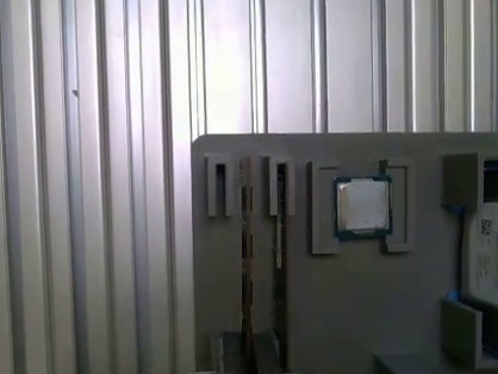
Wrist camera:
How wide is the square silver processor chip, for grasping purposes, in cm?
=> 3.3 centimeters
